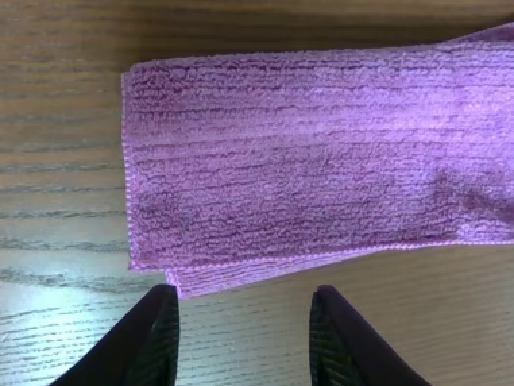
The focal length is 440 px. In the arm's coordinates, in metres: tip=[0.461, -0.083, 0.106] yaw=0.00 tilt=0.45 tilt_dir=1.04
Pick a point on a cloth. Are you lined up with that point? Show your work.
Cloth: pixel (313, 158)
Going straight down, the gripper lands at: (185, 212)
Error right in the image ≈ 0.059 m
Error up in the image ≈ 0.022 m
Image right, in the arm's axes = (cos(yaw), sin(yaw)) = (cos(0.00), sin(0.00)) = (1.000, 0.000)
Image up, in the arm's axes = (-sin(yaw), cos(yaw)) = (0.000, 1.000)
Move = error right * image right + error up * image up = 0.059 * (1.000, 0.000) + 0.022 * (0.000, 1.000) = (0.059, 0.022) m
New position = tip + move = (0.461, -0.083) + (0.059, 0.022) = (0.520, -0.061) m
Length of the move = sqrt(0.059^2 + 0.022^2) = 0.063 m
Lined up (within 0.02 m)? 0.063 >= 0.02, so no
